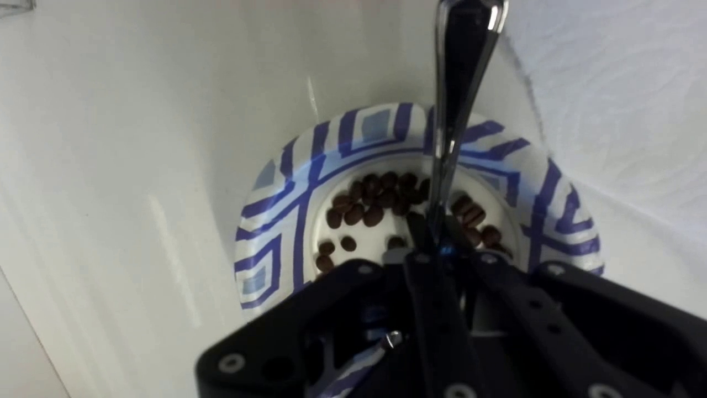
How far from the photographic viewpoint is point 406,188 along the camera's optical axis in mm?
184

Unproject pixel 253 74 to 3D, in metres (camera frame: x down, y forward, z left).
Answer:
(-0.057, 0.185, 0.047)

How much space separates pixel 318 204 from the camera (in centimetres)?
19.8

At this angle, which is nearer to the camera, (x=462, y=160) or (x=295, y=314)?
(x=295, y=314)

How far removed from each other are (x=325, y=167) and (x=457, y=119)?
0.196ft

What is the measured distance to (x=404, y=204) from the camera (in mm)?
188

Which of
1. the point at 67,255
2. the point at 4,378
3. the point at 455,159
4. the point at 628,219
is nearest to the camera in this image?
the point at 455,159

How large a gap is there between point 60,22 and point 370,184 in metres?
0.17

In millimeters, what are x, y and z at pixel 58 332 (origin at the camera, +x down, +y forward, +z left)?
(93, 286, 210)

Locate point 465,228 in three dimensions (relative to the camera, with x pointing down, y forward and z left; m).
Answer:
(0.013, 0.186, -0.050)

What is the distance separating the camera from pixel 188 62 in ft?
0.62

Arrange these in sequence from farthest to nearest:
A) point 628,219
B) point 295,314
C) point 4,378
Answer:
point 4,378
point 628,219
point 295,314

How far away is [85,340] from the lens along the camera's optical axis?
0.927 feet

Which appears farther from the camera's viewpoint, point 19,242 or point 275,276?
point 19,242

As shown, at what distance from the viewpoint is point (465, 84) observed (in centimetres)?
12.5

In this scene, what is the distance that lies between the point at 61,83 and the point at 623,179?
26.9cm

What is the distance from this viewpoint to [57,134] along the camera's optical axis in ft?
0.73

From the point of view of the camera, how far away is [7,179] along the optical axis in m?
0.24

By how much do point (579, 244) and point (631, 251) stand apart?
0.157ft

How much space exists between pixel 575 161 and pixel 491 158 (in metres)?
0.05

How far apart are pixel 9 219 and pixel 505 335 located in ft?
0.98

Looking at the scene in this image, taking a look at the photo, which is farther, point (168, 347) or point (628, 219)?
point (168, 347)

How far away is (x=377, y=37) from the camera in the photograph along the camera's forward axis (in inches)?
6.58
